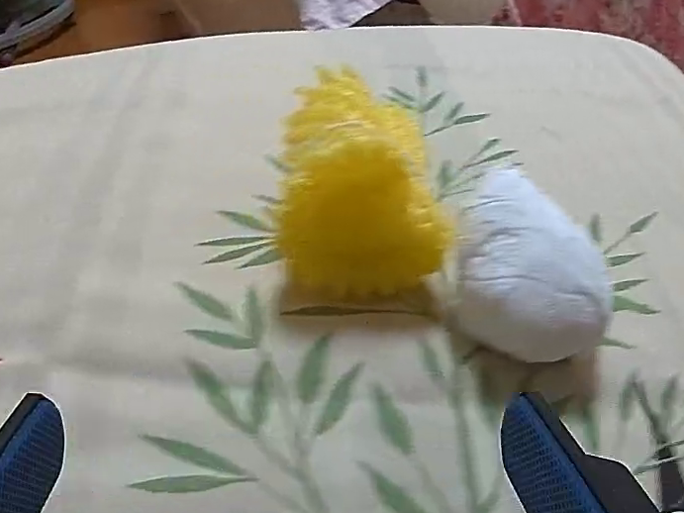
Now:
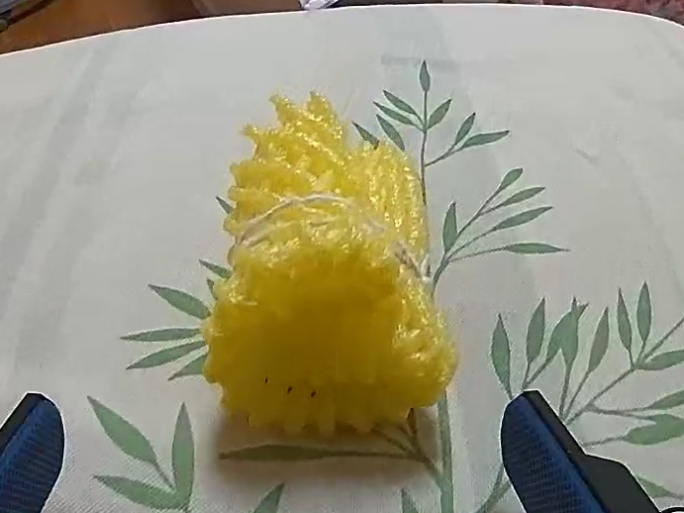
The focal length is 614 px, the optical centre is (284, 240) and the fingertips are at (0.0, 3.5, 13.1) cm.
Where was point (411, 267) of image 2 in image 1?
[418, 173]
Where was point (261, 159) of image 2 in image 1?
[308, 107]
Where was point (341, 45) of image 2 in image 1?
[352, 55]
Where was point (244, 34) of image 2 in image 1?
[276, 44]
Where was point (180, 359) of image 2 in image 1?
[247, 255]
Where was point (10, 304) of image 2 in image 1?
[96, 231]
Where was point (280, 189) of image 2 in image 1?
[325, 121]
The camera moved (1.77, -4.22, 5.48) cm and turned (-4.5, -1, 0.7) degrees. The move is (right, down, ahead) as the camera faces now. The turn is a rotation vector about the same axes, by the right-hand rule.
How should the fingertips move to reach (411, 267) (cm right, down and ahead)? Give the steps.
In image 1: (418, 173)
Lens distortion: small
Without the rotation = (418, 173) rotated by (4.5, 1, -0.7) degrees = (430, 122)
Parallax in y = 122 − 267 = -145 px
Pixels from centre = 122 − 240 = -118 px
Depth = (focal length × move down − pixels from centre × move ahead) / parallax = (614 × (-4.22) − (-118) × 5.48) / (-145) = (-2591.08 − (-646.64)) / (-145) = -1944.44 / (-145) = 13.4 cm
Right of the camera = (x − centre x) × depth / focal length = (411 − 284) × 13.4 / 614 = 2.8 cm
Down from the camera = (y − centre y) × depth / focal length = (267 − 240) × 13.4 / 614 = 0.6 cm
Offset = (right, down, depth) − fingertips = (2.8, 0.6, 13.4) − (0.0, 3.5, 13.1) = (2.8, -2.9, 0.3) cm
Between the fingers? no
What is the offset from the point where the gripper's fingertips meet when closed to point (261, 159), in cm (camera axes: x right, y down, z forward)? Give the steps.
In image 1: (308, 107)
Lens distortion: small
Without the rotation = (308, 107) rotated by (4.5, 1, -0.7) degrees = (317, 55)
Parallax in y = 55 − 159 = -104 px
Pixels from centre = 55 − 240 = -185 px
Depth = (focal length × move down − pixels from centre × move ahead) / parallax = (614 × (-4.22) − (-185) × 5.48) / (-104) = (-2591.08 − (-1013.8)) / (-104) = -1577.28 / (-104) = 15.2 cm
Right of the camera = (x − centre x) × depth / focal length = (261 − 284) × 15.2 / 614 = -0.6 cm
Down from the camera = (y − centre y) × depth / focal length = (159 − 240) × 15.2 / 614 = -2.0 cm
Offset = (right, down, depth) − fingertips = (-0.6, -2.0, 15.2) − (0.0, 3.5, 13.1) = (-0.6, -5.5, 2.1) cm
Between the fingers? no
